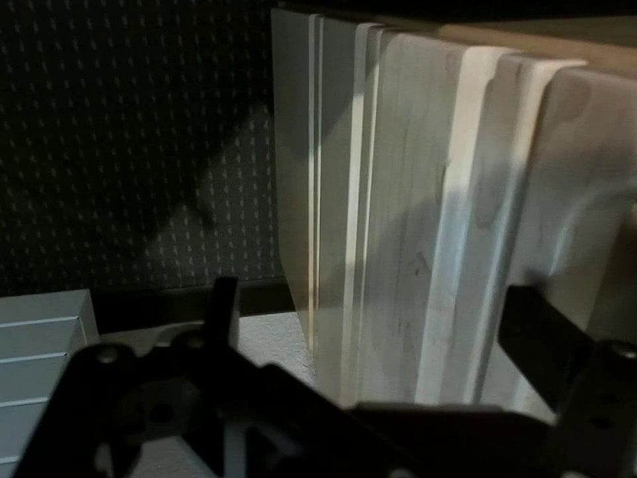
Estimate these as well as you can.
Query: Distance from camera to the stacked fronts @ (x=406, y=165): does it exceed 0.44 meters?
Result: No.
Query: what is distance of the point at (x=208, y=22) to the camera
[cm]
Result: 73.9 centimeters.
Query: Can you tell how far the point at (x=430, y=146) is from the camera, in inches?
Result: 8.8 inches.
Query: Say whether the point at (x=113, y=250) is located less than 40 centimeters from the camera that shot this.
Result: No.
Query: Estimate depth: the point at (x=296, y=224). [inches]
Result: 25.1 inches.
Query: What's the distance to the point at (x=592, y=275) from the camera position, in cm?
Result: 15.2 centimeters.
